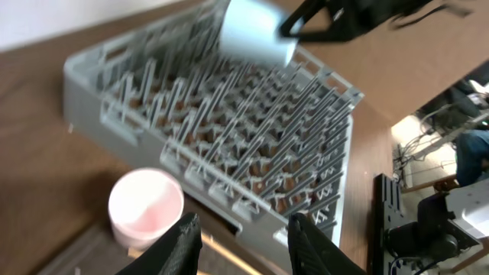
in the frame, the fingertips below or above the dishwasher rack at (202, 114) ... below
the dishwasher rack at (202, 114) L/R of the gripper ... left
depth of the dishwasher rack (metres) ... 0.458
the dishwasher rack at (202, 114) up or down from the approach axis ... down
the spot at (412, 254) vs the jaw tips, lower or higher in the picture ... lower
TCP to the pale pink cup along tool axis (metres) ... 0.176
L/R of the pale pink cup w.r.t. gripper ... left
